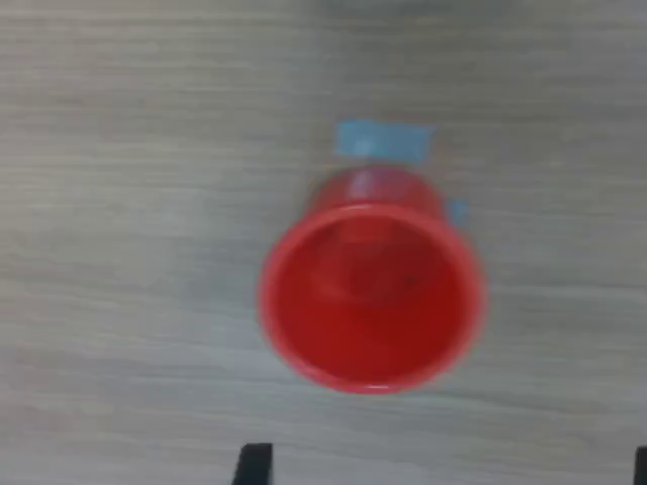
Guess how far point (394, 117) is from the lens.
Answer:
approximately 30 centimetres
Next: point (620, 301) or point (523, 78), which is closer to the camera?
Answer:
point (523, 78)
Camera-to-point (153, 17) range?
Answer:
approximately 29 centimetres
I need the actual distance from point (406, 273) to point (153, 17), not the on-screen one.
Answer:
approximately 18 centimetres
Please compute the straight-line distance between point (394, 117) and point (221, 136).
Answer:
approximately 9 centimetres
